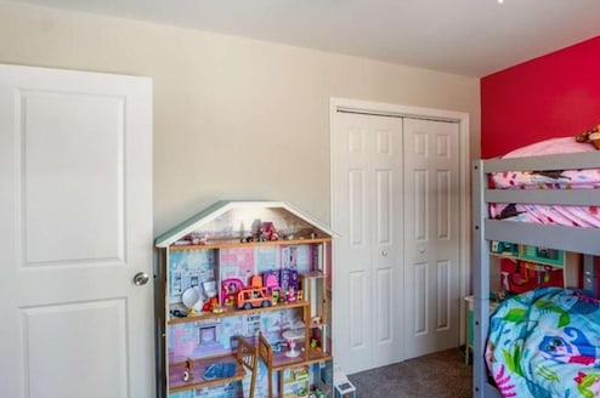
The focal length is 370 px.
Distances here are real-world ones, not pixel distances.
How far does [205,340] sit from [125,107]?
139 centimetres

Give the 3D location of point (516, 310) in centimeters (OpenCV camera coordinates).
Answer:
(110, 56, 181)

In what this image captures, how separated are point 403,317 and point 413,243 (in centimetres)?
59

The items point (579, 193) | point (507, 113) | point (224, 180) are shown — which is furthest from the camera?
point (507, 113)

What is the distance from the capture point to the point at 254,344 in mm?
2341

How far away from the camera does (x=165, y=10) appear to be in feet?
6.61

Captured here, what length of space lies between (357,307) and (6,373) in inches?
79.4

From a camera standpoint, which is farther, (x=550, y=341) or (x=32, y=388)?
(x=32, y=388)

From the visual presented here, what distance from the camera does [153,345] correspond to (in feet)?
6.93

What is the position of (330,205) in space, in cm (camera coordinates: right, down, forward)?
(23, 4, 261)

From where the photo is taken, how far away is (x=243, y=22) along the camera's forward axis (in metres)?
2.14

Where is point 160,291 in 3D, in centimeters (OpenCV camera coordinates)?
(-79, 53, 222)

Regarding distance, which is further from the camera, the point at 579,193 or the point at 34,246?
the point at 34,246

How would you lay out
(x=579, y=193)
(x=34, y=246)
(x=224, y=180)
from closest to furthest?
1. (x=579, y=193)
2. (x=34, y=246)
3. (x=224, y=180)

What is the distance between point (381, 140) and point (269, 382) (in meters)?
1.81

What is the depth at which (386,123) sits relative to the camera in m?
2.80

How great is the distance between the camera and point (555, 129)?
2.46 m

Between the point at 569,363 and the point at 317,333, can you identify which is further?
the point at 317,333

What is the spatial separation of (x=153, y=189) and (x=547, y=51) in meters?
2.77

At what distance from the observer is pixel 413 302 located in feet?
9.68

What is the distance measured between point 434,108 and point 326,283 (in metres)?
1.68

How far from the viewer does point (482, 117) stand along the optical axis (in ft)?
10.0

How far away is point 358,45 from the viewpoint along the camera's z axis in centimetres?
242
